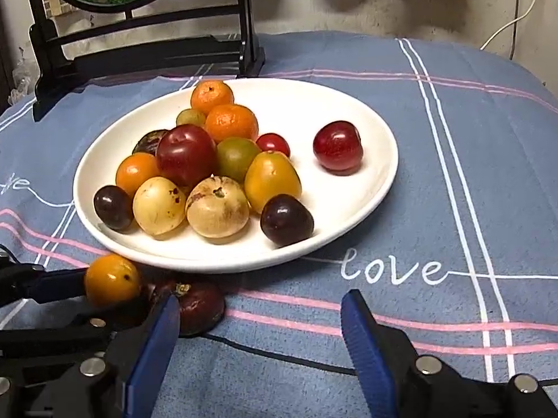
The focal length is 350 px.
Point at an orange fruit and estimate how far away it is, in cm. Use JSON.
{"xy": [211, 93], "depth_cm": 32.7}
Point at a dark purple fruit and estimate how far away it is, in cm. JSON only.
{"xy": [287, 221], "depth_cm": 19.4}
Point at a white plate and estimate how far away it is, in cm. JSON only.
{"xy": [290, 109], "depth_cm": 33.5}
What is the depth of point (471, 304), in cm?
16.4
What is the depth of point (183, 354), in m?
0.171
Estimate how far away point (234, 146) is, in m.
0.242
